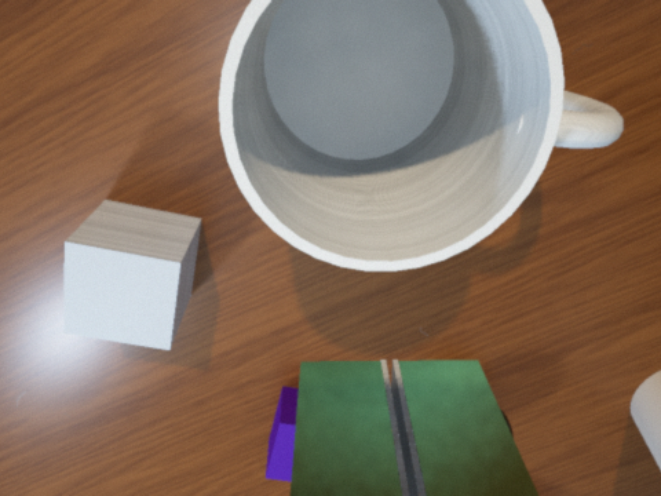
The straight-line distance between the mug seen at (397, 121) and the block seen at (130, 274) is 5 inches.
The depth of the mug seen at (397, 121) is 9 inches.
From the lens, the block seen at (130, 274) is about 8 inches away.
